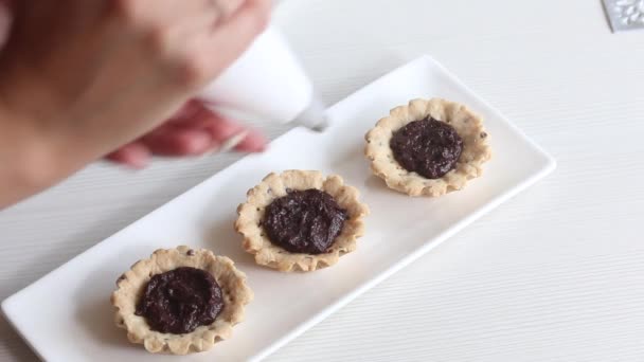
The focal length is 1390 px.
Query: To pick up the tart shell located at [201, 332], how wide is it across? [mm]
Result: 74 mm
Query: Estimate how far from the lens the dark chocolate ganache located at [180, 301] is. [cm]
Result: 76 cm
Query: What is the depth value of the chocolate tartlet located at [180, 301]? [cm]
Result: 76 cm
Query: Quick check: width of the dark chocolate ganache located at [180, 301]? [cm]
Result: 5 cm
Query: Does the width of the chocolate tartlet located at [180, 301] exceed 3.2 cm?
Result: yes
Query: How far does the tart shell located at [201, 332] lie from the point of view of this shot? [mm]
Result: 745 mm
